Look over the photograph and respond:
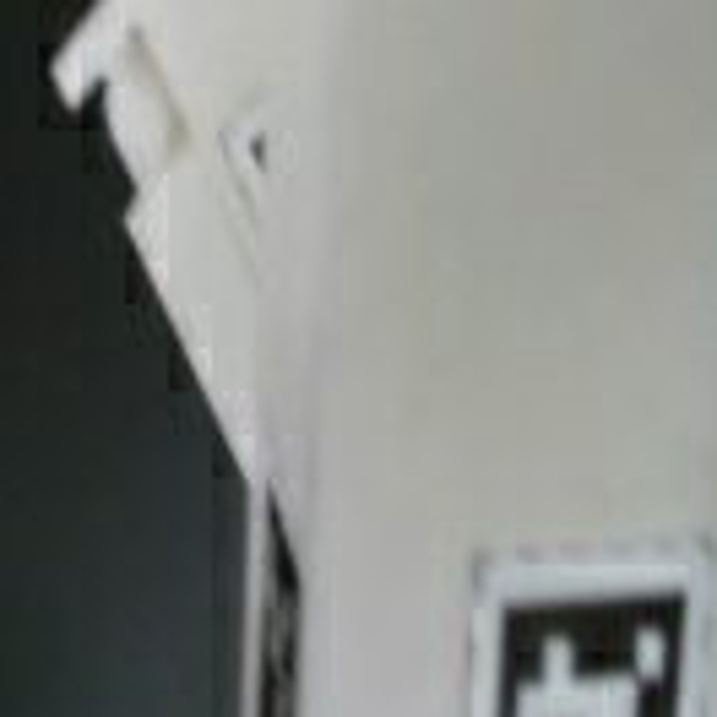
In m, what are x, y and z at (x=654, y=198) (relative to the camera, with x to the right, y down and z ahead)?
(0.027, -0.008, 0.079)

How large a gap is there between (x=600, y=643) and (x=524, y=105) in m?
0.030

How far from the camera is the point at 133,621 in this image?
31.9cm

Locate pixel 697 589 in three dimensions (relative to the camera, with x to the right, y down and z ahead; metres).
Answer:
(0.033, 0.013, 0.086)

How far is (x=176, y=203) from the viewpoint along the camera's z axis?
0.388 ft

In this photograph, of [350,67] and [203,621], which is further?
[203,621]

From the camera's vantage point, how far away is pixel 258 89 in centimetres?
11.3

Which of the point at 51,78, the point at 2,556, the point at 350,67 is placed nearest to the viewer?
the point at 350,67

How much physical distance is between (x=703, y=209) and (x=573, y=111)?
1.5 cm

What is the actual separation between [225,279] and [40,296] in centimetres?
18.2

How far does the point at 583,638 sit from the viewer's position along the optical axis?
0.083 meters

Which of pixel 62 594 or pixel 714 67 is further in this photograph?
pixel 62 594

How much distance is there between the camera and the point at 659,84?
0.256ft

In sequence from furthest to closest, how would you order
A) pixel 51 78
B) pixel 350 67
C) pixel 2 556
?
1. pixel 2 556
2. pixel 51 78
3. pixel 350 67

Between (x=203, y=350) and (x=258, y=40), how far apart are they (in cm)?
2.8

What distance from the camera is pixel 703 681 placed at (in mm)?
88

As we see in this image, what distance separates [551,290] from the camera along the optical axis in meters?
0.078

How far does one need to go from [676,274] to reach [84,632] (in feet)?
0.921

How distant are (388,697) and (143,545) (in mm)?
243

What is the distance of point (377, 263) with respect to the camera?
0.073 metres

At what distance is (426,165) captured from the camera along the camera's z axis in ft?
0.240

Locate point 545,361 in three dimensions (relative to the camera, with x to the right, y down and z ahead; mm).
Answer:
(17, 0, 78)

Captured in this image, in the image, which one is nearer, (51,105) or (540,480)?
(540,480)
